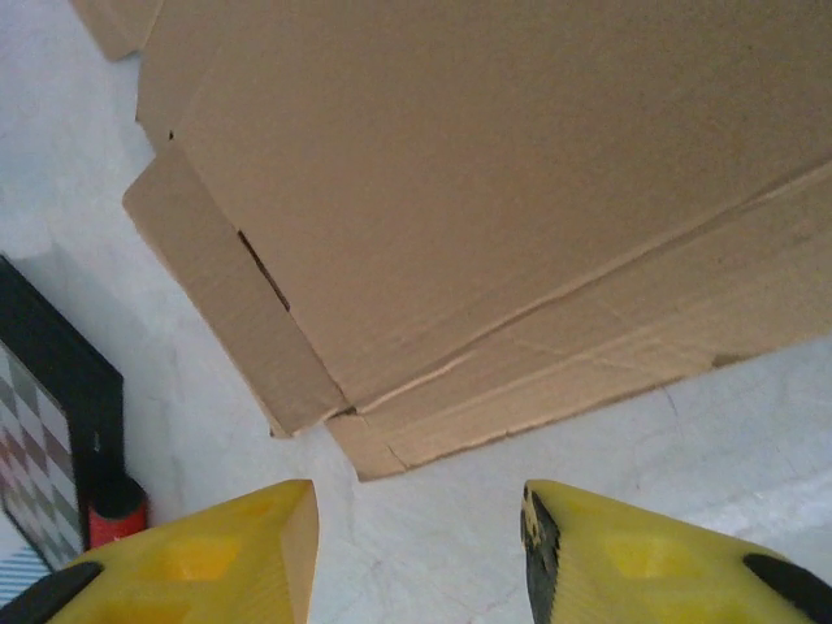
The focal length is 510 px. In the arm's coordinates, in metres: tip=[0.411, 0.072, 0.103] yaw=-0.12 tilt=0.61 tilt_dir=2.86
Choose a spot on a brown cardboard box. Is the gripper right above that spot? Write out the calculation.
Brown cardboard box: pixel (463, 224)
Going straight down, the gripper lands at: (570, 345)
Gap right in the picture: about -0.034 m
Gap up in the picture: about 0.034 m
Picture right, in the arm's axes = (cos(yaw), sin(yaw)) = (cos(-0.12), sin(-0.12)) = (0.993, -0.120)
Picture up, in the arm's axes = (-sin(yaw), cos(yaw)) = (0.120, 0.993)
Move = gap right * picture right + gap up * picture up = -0.034 * (0.993, -0.120) + 0.034 * (0.120, 0.993) = (-0.030, 0.038) m
New position = tip + move = (0.411, 0.072) + (-0.030, 0.038) = (0.381, 0.110) m
Distance to move = sqrt((-0.030)^2 + 0.038^2) = 0.048 m
Lined up (within 0.02 m)? 0.048 >= 0.02, so no
